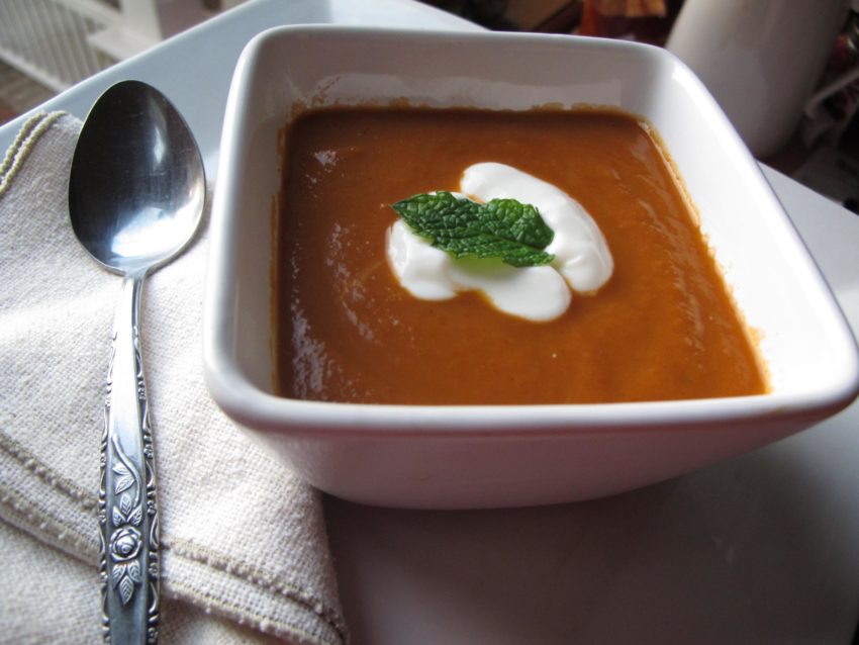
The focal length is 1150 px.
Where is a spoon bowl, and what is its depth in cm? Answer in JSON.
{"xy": [135, 180], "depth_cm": 29.9}
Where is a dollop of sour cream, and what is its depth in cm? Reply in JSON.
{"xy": [495, 275], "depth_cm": 27.1}
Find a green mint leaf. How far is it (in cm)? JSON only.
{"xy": [479, 228], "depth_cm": 27.6}
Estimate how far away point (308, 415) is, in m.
0.21
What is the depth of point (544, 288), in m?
0.27
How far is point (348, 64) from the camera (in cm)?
30.5
